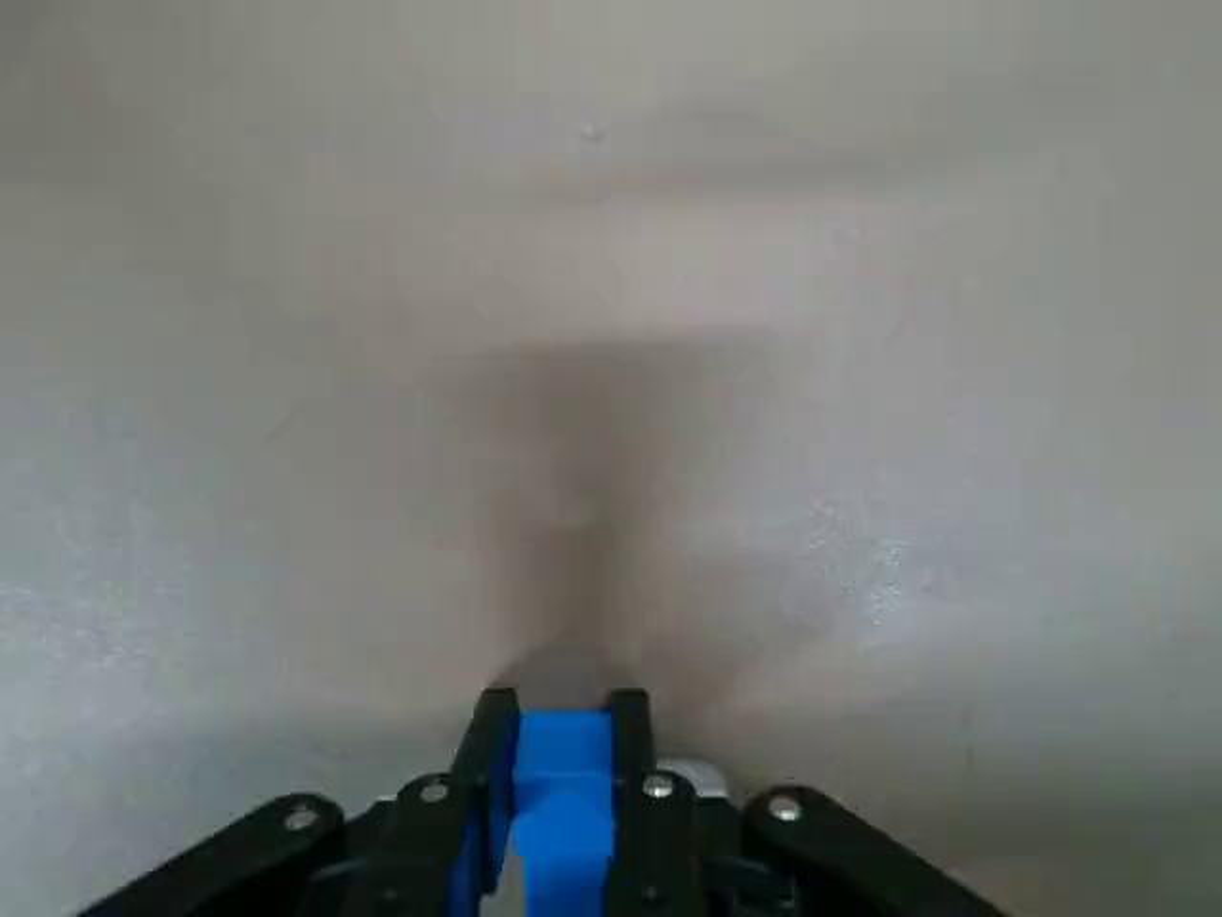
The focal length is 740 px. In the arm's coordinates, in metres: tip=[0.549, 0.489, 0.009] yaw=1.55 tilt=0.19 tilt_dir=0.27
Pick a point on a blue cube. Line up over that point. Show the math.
Blue cube: pixel (558, 780)
Where the gripper would land: (573, 720)
Error right in the image ≈ -0.002 m
Error up in the image ≈ 0.006 m, after correcting for the viewing angle (in raw pixels, the point is below the landing spot)
Image right, in the arm's axes = (cos(yaw), sin(yaw)) = (cos(1.55), sin(1.55)) = (0.021, 1.000)
Image up, in the arm's axes = (-sin(yaw), cos(yaw)) = (-1.000, 0.021)
Move = error right × image right + error up × image up = -0.002 × (0.021, 1.000) + 0.006 × (-1.000, 0.021) = (-0.006, -0.002) m
Target = tip + move = (0.549, 0.489) + (-0.006, -0.002) = (0.543, 0.487) m
Length of the move = √((-0.006)² + (-0.002)²) = 0.006 m
Lined up to begin with (within 0.02 m)? 0.006 < 0.02, so yes
